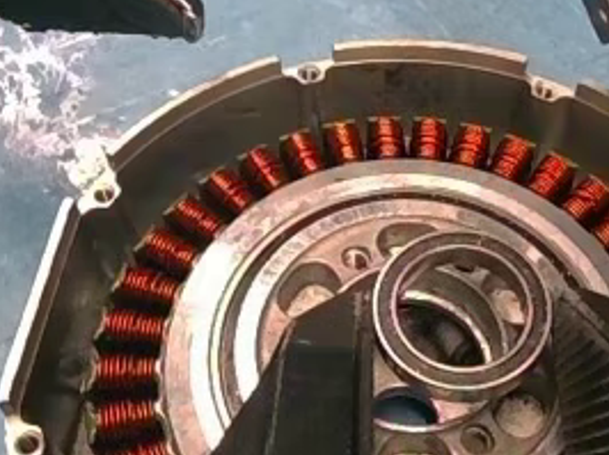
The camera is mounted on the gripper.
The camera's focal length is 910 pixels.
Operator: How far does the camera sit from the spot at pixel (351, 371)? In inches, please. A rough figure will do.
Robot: 3 inches
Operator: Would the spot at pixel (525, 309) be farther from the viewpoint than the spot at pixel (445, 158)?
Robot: no
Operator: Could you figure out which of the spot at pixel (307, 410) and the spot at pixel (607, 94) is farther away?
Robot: the spot at pixel (607, 94)
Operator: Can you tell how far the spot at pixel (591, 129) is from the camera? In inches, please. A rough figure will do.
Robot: 5 inches
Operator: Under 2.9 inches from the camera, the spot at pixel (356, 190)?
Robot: no
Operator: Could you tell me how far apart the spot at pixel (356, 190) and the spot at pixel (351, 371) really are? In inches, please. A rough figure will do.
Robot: 2 inches
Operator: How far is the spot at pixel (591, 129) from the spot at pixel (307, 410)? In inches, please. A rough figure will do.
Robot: 3 inches
